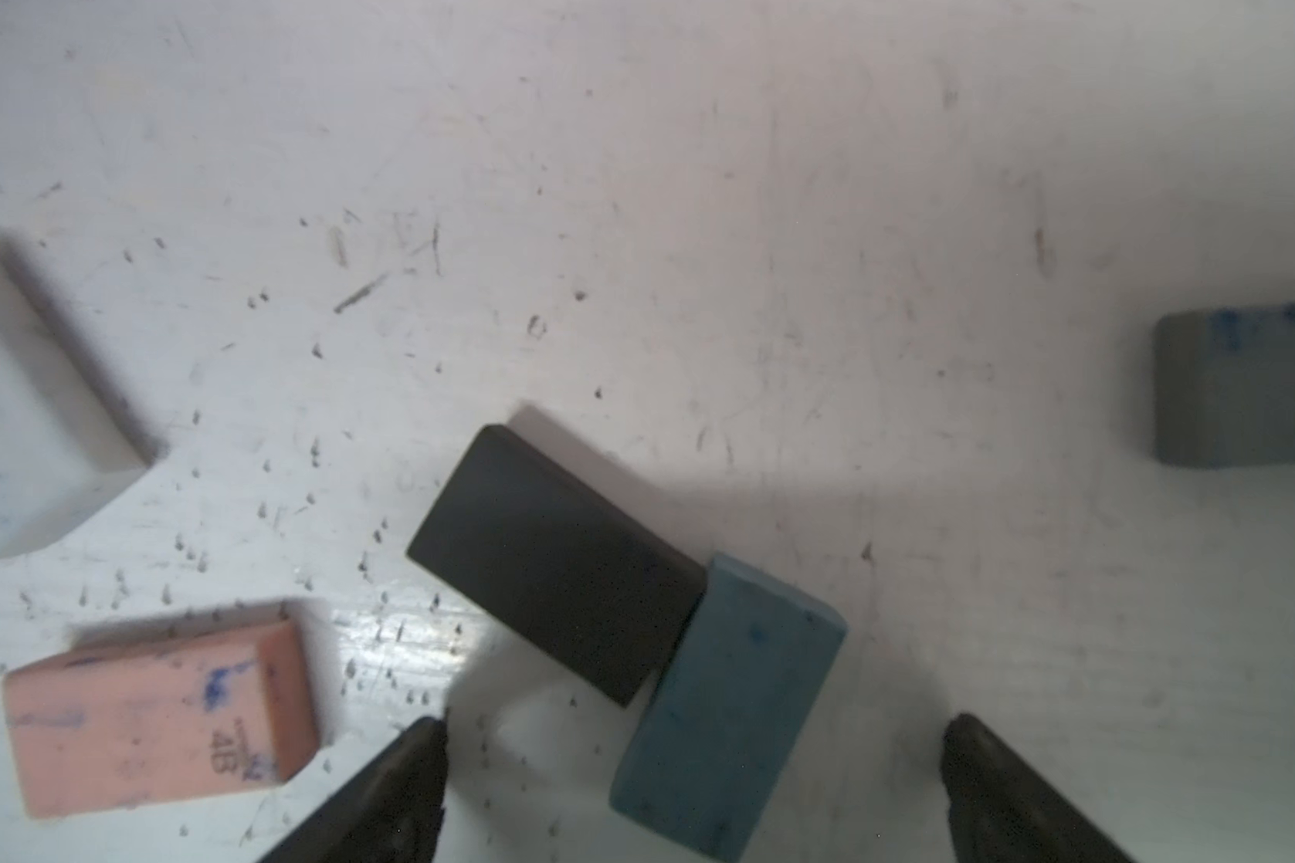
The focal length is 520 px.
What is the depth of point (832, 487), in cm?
9.5
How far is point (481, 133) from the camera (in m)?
0.090
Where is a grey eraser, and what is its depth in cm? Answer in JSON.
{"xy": [1284, 391], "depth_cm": 8.5}
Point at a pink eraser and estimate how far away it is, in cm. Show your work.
Location: (152, 729)
Edge pixels: (150, 643), (172, 799)
Apparent size = sqrt((172 - 150)^2 + (799 - 643)^2) = 158 px
Actual size: about 2.5 cm
Depth = focal length * actual size / apparent size = 520 * 2.5 / 158 = 8.2 cm
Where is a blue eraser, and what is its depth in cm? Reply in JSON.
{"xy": [722, 712], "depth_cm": 8.8}
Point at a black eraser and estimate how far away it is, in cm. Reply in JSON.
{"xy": [554, 560], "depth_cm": 8.8}
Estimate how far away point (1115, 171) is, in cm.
9.2
